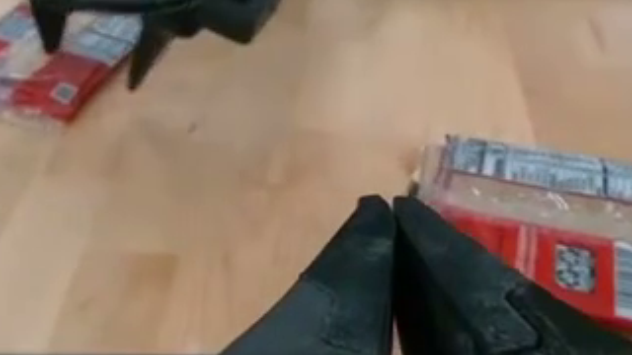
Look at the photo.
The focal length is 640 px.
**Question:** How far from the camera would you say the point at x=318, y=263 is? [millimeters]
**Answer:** Close to 82 mm.

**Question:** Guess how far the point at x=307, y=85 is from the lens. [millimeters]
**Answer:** Its depth is about 408 mm.

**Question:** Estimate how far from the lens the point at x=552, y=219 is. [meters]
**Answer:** That's 0.302 m.

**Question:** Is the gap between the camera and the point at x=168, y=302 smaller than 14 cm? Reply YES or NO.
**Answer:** NO

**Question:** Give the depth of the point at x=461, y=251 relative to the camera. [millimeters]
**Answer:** Estimated at 83 mm.

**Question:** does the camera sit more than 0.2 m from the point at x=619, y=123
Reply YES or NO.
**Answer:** YES

